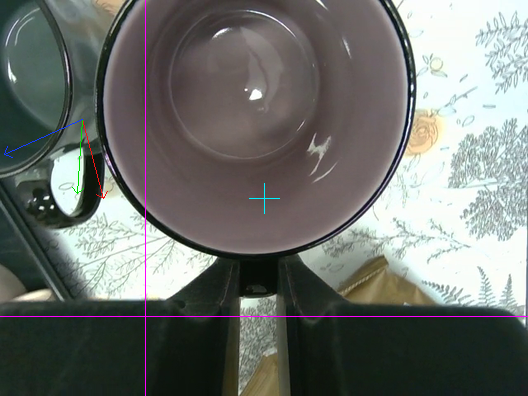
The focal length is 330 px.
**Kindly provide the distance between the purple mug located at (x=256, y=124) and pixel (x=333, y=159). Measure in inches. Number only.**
1.9

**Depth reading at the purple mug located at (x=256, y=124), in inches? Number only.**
6.0

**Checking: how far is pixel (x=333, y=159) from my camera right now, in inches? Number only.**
4.7

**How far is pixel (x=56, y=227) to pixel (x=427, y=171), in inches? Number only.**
9.0

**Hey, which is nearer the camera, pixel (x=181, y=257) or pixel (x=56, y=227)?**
pixel (x=56, y=227)

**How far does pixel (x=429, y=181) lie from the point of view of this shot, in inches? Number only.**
8.9

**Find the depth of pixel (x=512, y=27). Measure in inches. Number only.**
7.7

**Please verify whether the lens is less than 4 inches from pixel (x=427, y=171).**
No

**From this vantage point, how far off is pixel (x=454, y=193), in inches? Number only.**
9.0

